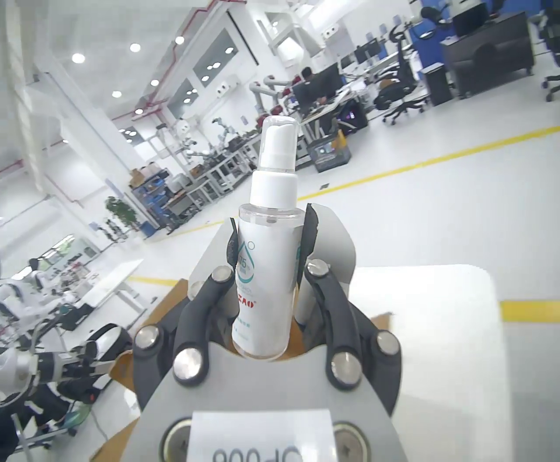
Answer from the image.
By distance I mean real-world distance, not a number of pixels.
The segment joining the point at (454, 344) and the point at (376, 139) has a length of 3.16 m.
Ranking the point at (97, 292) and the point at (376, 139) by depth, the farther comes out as the point at (376, 139).
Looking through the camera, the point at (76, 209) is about 6.81 m away.
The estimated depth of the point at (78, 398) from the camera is 1.57 m.
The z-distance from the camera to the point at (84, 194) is 6.92 m.
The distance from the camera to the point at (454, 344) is 0.33 m.
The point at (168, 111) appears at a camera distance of 8.06 m.
